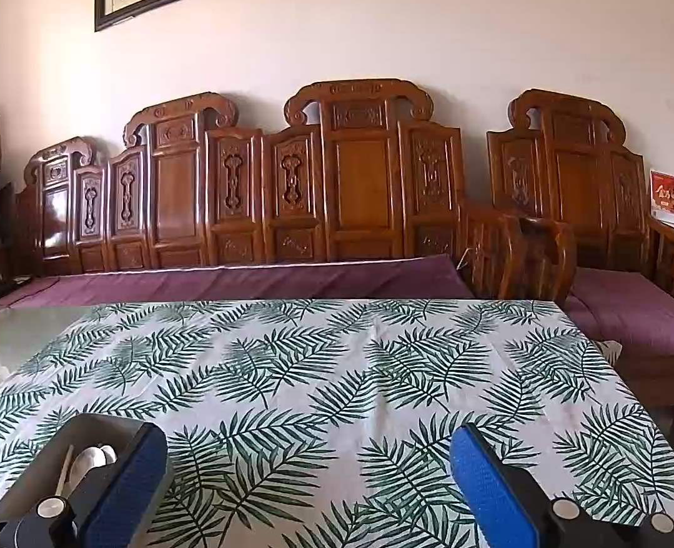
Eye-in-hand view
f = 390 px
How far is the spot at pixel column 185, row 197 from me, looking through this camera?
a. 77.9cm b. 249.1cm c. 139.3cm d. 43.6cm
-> c
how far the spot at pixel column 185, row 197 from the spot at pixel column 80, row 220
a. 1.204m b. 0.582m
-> b
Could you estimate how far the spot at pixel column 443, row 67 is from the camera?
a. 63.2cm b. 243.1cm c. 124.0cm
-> c
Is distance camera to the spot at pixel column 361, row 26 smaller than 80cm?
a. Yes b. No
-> b
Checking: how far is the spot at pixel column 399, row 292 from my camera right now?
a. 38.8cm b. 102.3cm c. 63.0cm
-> b
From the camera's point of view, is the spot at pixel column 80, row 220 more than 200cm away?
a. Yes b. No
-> b
